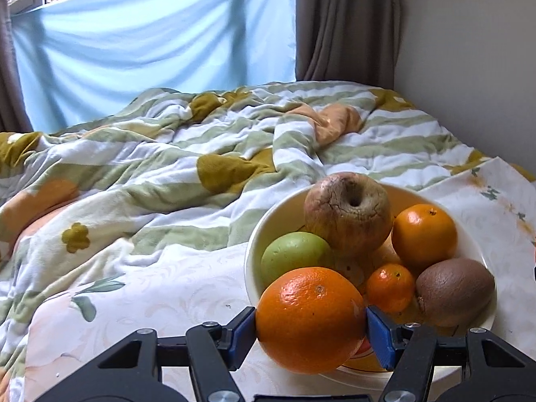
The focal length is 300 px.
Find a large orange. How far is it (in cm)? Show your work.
Position in the image: (310, 314)
Edges: (255, 320), (365, 320)
Size in the image = 365 - 255 = 110 px
True size ≈ 5.1 cm
Depth = focal length * true size / size in the image = 300 * 5.1 / 110 = 13.9 cm
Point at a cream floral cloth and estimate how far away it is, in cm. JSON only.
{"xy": [190, 287], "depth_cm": 23.4}
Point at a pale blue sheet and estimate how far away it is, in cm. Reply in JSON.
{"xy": [196, 29], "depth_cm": 96.0}
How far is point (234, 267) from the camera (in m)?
0.25
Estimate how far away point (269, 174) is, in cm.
54.9
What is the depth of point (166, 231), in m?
0.52
